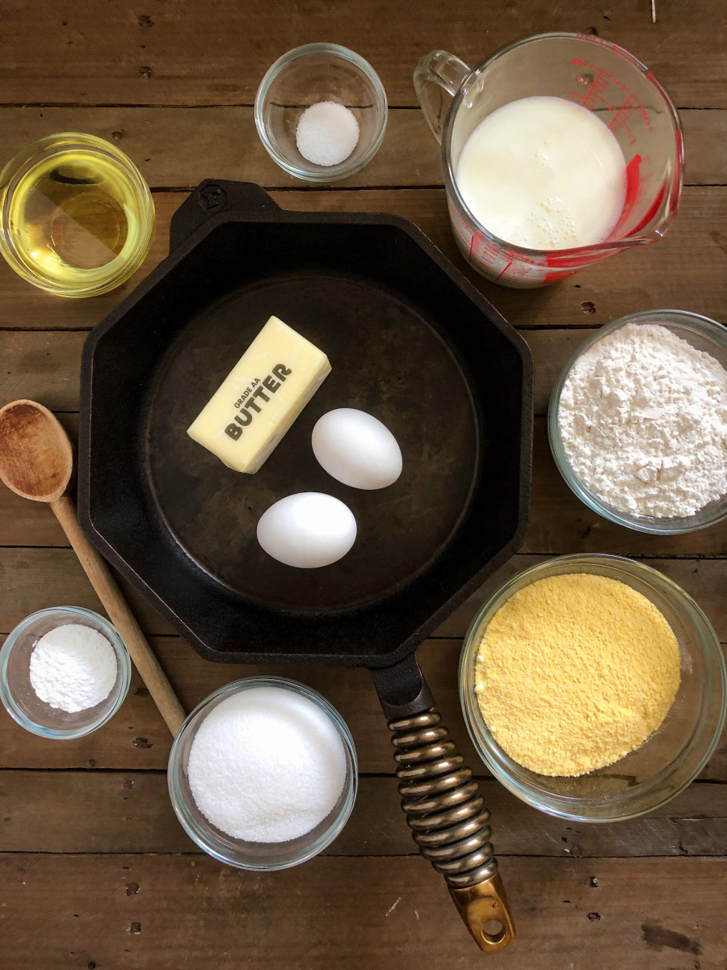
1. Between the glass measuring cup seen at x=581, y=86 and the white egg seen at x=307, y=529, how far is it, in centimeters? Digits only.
28.3
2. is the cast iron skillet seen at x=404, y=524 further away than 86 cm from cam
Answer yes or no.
No.
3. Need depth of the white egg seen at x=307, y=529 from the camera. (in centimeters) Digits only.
44.1
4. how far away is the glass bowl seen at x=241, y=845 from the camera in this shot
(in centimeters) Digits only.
47.7
